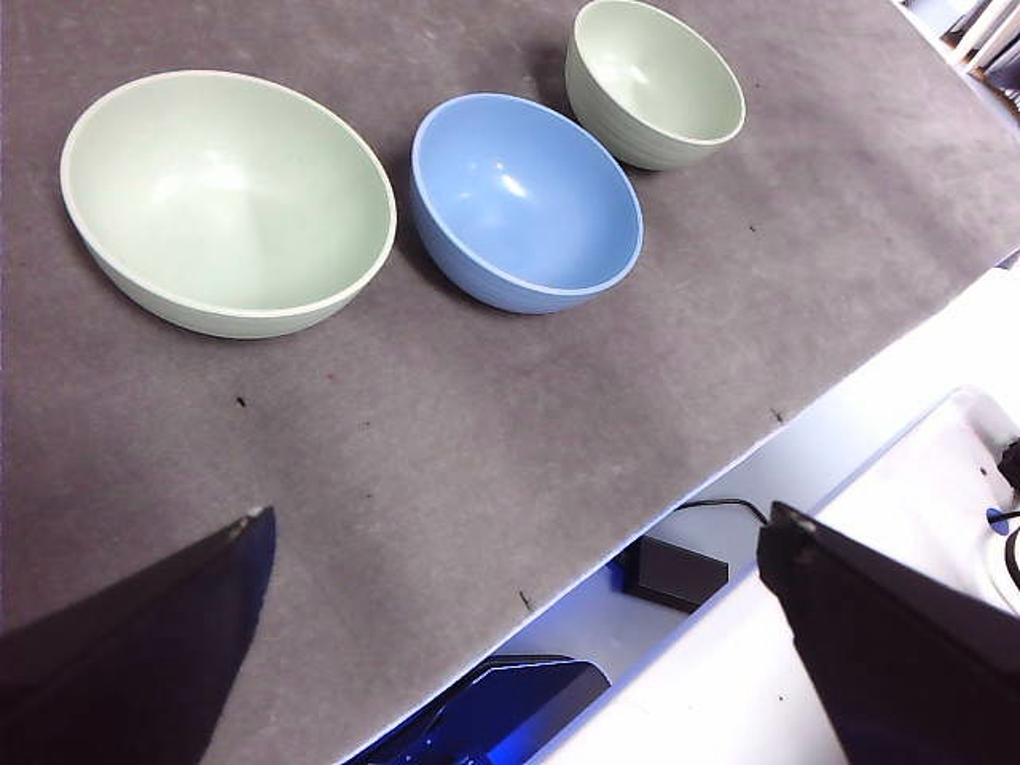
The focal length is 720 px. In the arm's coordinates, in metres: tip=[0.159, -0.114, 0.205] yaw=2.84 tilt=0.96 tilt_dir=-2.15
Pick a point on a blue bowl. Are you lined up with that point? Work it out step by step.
Blue bowl: pixel (526, 200)
Spot straight below the gripper: (337, 715)
Error right in the image ~ 0.077 m
Error up in the image ~ 0.297 m
Image right, in the arm's axes = (cos(yaw), sin(yaw)) = (cos(2.84), sin(2.84)) = (-0.955, 0.297)
Image up, in the arm's axes = (-sin(yaw), cos(yaw)) = (-0.297, -0.955)
Move = error right * image right + error up * image up = 0.077 * (-0.955, 0.297) + 0.297 * (-0.297, -0.955) = (-0.162, -0.261) m
Target = tip + move = (0.159, -0.114) + (-0.162, -0.261) = (-0.003, -0.375) m
Length of the move = sqrt((-0.162)**2 + (-0.261)**2) = 0.307 m
Lined up (within 0.02 m)? 0.307 >= 0.02, so no
